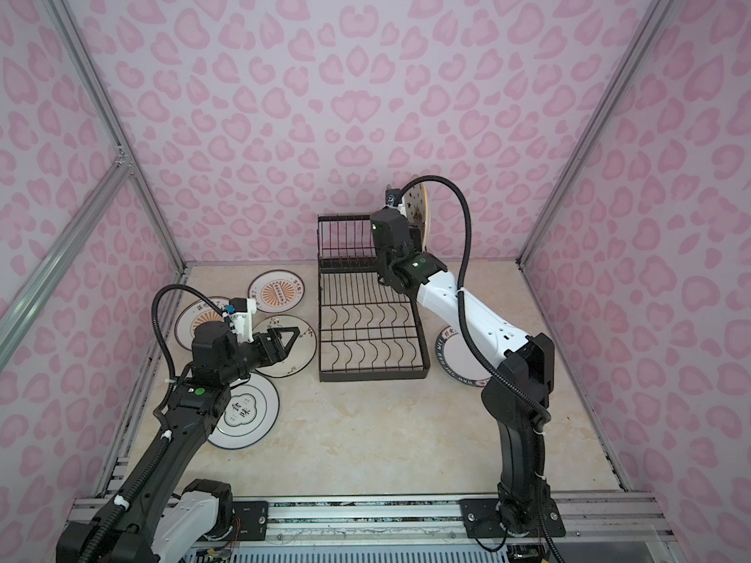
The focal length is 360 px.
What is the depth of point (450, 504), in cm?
77.9
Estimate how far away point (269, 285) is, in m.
1.166
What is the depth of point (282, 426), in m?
0.884
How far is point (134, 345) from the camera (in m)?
1.018
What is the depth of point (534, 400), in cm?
54.1
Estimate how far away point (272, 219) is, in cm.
113.8
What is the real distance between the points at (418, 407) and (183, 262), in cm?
90.4
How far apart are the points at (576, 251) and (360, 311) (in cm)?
63.2
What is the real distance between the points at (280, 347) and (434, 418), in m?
0.452
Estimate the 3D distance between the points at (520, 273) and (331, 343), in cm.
70.2
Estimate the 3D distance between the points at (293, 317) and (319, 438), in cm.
35.7
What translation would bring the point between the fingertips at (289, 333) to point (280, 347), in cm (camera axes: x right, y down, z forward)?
-0.6, 1.8, -8.9
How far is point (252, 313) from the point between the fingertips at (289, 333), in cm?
10.3
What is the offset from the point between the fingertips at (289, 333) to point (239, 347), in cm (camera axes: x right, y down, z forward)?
-8.3, 1.7, -9.7
